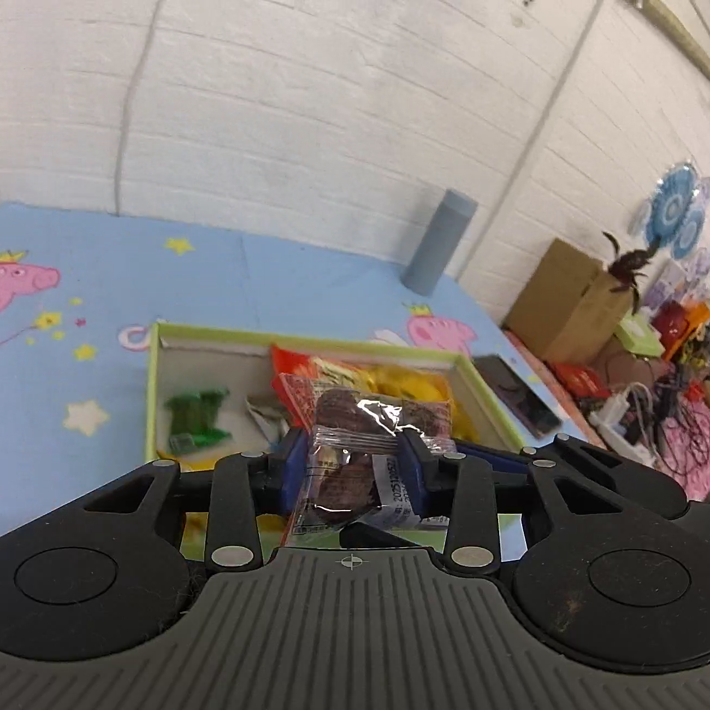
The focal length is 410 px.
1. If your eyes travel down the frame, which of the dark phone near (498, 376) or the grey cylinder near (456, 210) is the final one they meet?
The dark phone
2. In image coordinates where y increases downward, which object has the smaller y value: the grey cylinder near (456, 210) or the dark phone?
The grey cylinder
